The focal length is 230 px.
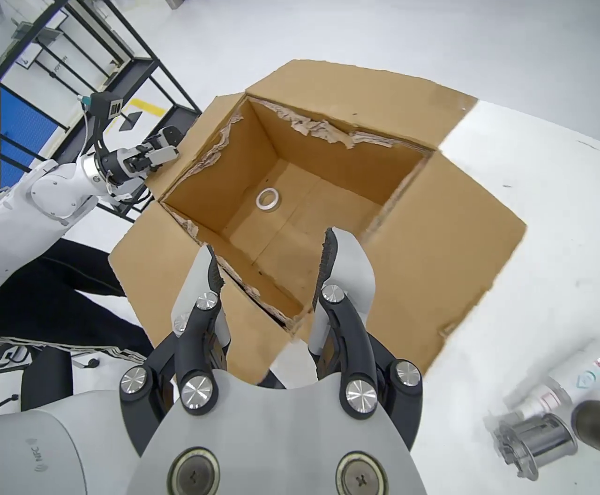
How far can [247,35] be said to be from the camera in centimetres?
215.6

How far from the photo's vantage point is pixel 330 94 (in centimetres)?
30.3

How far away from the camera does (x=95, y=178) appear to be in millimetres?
390

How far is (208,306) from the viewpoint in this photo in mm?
84

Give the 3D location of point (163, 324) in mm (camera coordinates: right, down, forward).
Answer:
(-143, 97, 256)

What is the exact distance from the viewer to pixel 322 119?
0.29 metres

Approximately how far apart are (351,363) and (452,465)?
0.34 meters

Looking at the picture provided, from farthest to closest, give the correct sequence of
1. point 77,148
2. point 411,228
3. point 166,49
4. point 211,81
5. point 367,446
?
point 166,49 → point 211,81 → point 77,148 → point 411,228 → point 367,446

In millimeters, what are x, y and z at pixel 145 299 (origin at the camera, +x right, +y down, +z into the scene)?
(-180, 74, 280)

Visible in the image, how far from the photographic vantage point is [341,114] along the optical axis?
0.28m

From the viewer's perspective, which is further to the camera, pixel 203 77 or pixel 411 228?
pixel 203 77

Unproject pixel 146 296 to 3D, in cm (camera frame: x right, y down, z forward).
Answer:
(-17.9, 7.1, 28.1)

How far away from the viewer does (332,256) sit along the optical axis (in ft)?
0.34

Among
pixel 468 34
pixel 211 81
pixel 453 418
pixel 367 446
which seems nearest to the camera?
pixel 367 446

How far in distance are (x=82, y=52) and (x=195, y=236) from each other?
4.15 m

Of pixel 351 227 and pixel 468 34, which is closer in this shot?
pixel 351 227

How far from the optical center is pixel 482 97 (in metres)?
1.06

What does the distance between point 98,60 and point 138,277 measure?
428.2 centimetres

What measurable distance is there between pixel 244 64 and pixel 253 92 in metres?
2.14

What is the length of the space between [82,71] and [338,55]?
3.46 metres

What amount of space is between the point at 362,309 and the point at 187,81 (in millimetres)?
2907

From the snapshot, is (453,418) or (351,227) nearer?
(453,418)

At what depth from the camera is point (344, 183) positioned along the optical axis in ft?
1.32
